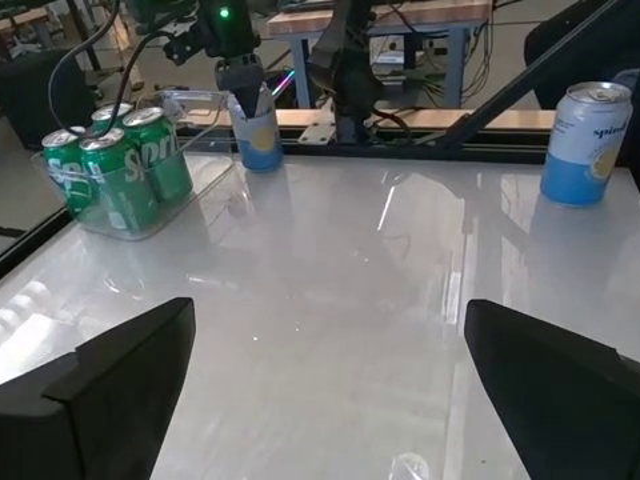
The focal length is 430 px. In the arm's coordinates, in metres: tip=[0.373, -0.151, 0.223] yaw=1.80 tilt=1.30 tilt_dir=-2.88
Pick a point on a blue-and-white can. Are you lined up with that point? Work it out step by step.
Blue-and-white can: pixel (595, 107)
Going straight down, the gripper lands: below the picture
Offset right in the picture ≈ 0.273 m
Offset up in the picture ≈ 0.343 m
Picture right, in the arm's axes = (cos(yaw), sin(yaw)) = (cos(1.80), sin(1.80)) = (-0.227, 0.974)
Picture up, in the arm's axes = (-sin(yaw), cos(yaw)) = (-0.974, -0.227)
Move = offset right × picture right + offset up × picture up = 0.273 × (-0.227, 0.974) + 0.343 × (-0.974, -0.227) = (-0.396, 0.188) m
New position = tip + move = (0.373, -0.151) + (-0.396, 0.188) = (-0.023, 0.037) m
Length of the move = √((-0.396)² + 0.188²) = 0.438 m
Lined up (within 0.02 m)? 0.438 ≥ 0.02, so no
